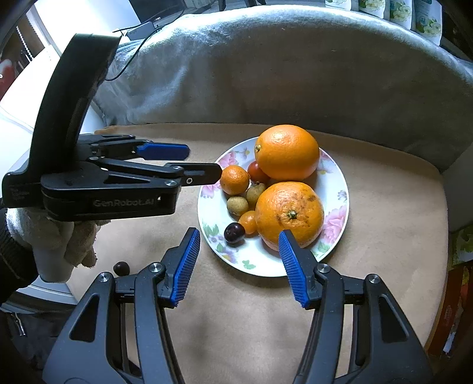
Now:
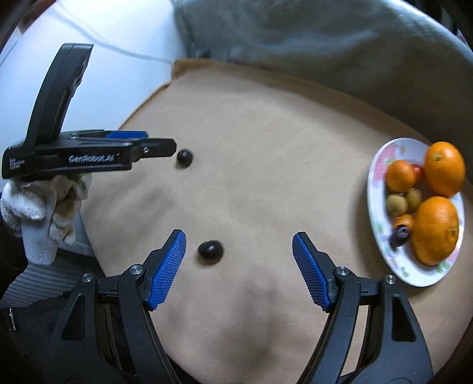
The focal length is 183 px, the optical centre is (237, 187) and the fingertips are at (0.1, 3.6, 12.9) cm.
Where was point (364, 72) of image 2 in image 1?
[197, 101]
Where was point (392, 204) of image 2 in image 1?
[229, 206]
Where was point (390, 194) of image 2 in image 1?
[229, 197]
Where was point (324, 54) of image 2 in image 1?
[167, 101]
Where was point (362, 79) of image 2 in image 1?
[199, 107]
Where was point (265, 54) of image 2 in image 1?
[140, 114]
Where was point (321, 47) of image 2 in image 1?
[164, 96]
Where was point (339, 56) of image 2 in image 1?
[175, 98]
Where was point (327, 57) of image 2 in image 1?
[169, 102]
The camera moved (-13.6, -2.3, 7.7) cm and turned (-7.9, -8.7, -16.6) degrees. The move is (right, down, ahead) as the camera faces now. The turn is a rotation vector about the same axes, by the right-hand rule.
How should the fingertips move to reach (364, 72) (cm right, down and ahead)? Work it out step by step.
Match in image 1: (197, 101)
Lens distortion: too large to triangulate
Depth ≈ 14.7 cm
Right of the camera ≈ 15.6 cm
Down from the camera ≈ -14.0 cm
From the fingertips = (right, down, depth) − fingertips = (15.6, -14.0, 14.7) − (0.1, 3.6, 12.9) = (15.5, -17.6, 1.8) cm
Between the fingers? no
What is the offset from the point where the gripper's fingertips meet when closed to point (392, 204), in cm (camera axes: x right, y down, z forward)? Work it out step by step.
Match in image 1: (229, 206)
Lens distortion: too large to triangulate
Depth ≈ 13.8 cm
Right of the camera ≈ 16.1 cm
Down from the camera ≈ 1.8 cm
From the fingertips = (right, down, depth) − fingertips = (16.1, 1.8, 13.8) − (0.1, 3.6, 12.9) = (16.0, -1.8, 0.9) cm
Between the fingers? no
